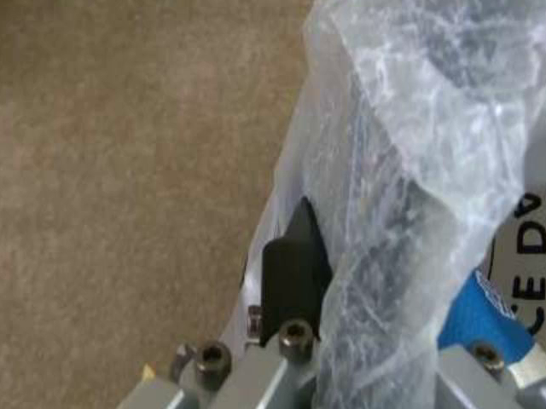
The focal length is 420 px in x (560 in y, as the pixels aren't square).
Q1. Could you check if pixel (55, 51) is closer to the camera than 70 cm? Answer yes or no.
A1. yes

